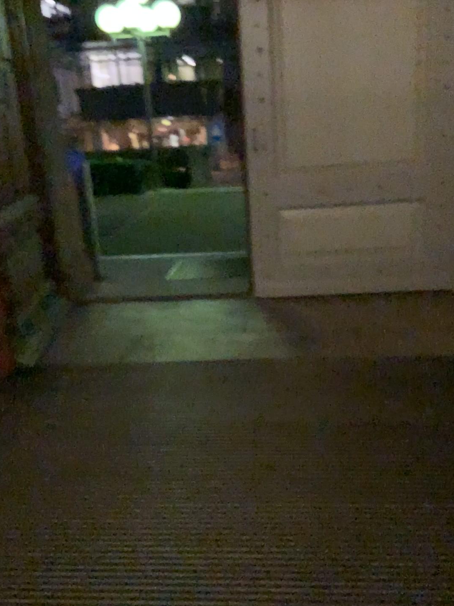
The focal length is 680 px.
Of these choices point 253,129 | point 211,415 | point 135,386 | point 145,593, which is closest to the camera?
point 145,593

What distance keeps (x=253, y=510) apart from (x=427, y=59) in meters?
3.26

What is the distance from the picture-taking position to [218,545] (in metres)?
2.31

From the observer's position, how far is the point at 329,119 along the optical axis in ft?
15.2

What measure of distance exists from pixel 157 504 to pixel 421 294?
290 centimetres

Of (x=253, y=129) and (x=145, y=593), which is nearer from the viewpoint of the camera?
(x=145, y=593)

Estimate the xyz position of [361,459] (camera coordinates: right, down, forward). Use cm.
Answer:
(55, 65, 279)

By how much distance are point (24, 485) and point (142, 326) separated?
1987mm

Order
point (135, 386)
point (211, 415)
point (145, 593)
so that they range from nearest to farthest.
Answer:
point (145, 593), point (211, 415), point (135, 386)

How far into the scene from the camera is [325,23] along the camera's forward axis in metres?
4.46

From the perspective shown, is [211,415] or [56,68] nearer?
[211,415]

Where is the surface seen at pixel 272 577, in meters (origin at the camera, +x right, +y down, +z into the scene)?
(0.14, 0.87, 2.13)

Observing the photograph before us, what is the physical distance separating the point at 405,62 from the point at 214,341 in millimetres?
2194

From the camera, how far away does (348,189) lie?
4.73 meters

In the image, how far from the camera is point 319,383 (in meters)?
3.55

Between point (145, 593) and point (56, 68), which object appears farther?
point (56, 68)

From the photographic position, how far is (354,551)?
7.29ft

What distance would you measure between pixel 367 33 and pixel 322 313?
184cm

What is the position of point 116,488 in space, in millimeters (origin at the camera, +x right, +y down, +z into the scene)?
(-442, 740, 2712)

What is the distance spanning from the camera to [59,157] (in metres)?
4.80

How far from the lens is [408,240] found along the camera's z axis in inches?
188

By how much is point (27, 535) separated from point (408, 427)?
1660mm

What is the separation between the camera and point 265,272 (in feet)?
16.3
